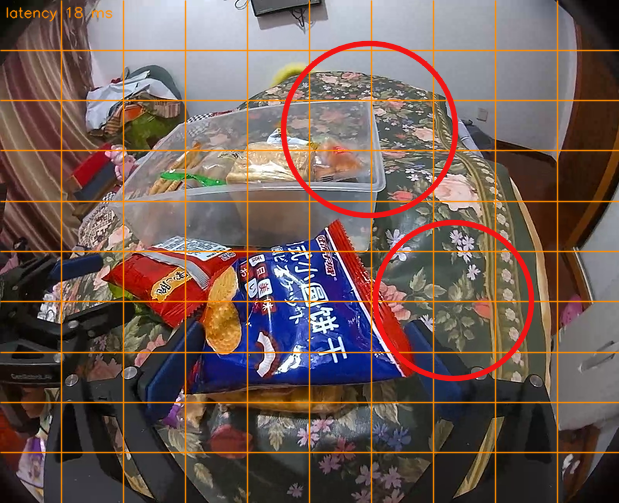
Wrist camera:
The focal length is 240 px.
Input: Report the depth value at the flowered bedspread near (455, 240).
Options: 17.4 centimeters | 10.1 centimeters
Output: 17.4 centimeters
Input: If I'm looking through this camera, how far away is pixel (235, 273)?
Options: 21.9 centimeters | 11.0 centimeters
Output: 11.0 centimeters
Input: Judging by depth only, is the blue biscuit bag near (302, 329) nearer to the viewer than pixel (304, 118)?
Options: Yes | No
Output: Yes
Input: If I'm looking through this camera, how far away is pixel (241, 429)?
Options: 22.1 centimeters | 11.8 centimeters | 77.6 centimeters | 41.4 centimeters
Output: 11.8 centimeters
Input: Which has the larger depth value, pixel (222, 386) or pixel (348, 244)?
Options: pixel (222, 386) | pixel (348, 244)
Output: pixel (348, 244)
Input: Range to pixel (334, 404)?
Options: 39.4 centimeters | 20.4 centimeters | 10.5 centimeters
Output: 10.5 centimeters
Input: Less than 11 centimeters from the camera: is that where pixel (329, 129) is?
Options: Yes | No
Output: No
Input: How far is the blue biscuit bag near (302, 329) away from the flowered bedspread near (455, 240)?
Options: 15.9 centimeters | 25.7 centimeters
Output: 15.9 centimeters
